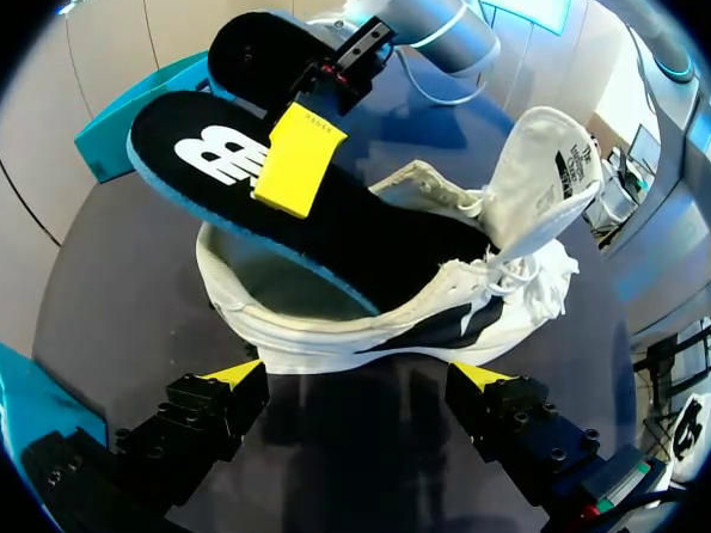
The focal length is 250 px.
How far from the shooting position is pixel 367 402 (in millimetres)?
167

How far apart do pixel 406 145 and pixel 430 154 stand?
0.037 meters

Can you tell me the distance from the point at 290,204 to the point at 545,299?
167mm

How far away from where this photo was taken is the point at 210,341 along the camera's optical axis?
185mm

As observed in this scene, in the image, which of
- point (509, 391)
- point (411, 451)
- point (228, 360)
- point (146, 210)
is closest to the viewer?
point (509, 391)

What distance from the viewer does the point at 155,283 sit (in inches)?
8.23

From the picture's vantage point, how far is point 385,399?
6.61 inches

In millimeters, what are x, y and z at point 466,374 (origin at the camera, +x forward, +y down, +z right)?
(88, 43, 45)

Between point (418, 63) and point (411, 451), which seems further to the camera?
point (418, 63)

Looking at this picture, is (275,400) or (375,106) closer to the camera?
(275,400)

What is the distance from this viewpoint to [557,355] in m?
0.179

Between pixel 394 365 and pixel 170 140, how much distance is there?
19.3cm

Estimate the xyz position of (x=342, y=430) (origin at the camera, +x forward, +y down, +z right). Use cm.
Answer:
(15.5, 11.9, -1.0)

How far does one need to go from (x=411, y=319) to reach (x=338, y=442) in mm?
120

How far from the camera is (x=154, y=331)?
0.183 m

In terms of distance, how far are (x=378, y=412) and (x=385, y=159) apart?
0.287 metres

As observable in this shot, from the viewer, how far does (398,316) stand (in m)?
0.103

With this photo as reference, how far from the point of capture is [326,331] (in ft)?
0.369

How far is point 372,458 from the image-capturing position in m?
0.144

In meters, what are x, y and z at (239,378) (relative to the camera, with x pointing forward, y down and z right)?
(0.083, 0.043, -0.045)

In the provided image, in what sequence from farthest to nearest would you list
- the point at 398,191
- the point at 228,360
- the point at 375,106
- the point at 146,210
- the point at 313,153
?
1. the point at 375,106
2. the point at 146,210
3. the point at 228,360
4. the point at 398,191
5. the point at 313,153

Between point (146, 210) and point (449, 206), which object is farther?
point (146, 210)

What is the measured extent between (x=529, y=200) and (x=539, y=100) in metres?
2.555
